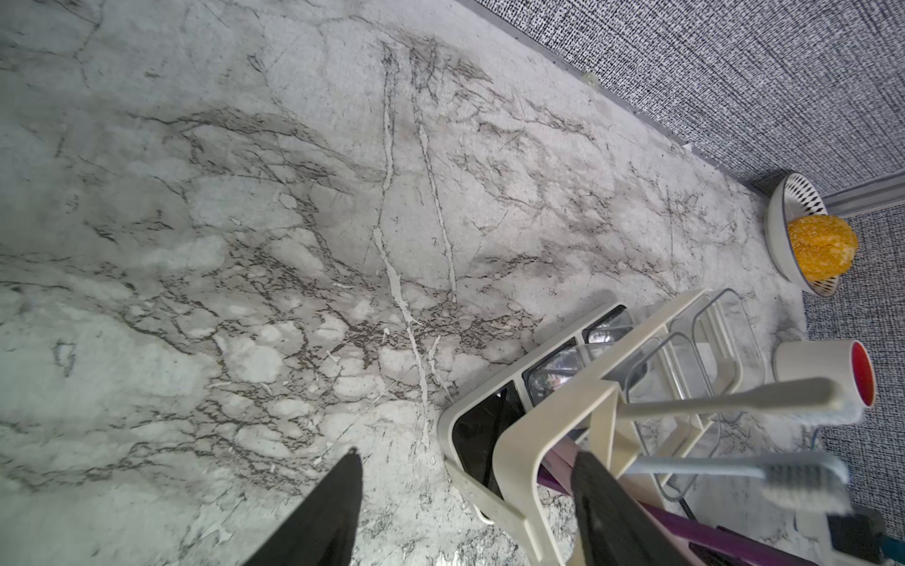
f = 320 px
In end-effector terms, how much left/right and up/down until the tool tip points at the holder at pixel [511, 470]? 2.3 cm right, then 4.8 cm down.
Estimate the distance between the camera and the holder at pixel [511, 470]. Approximately 14.7 cm.
